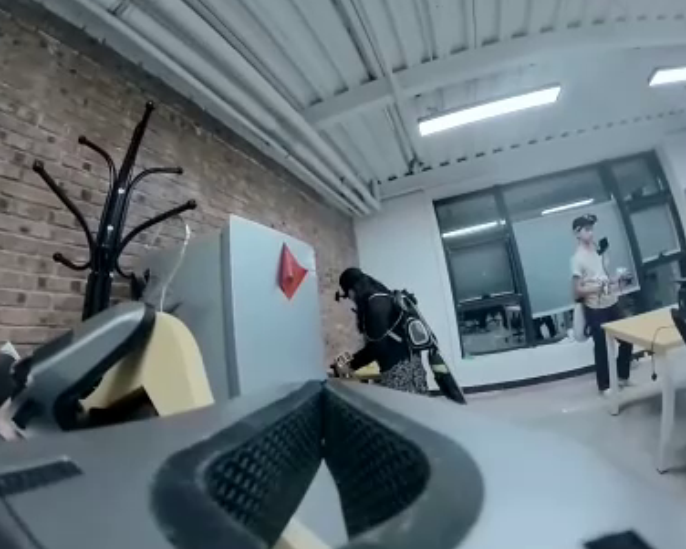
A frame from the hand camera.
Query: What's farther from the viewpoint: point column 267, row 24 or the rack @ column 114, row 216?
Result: Point column 267, row 24.
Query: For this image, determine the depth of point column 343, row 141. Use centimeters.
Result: Approx. 257.8 cm.
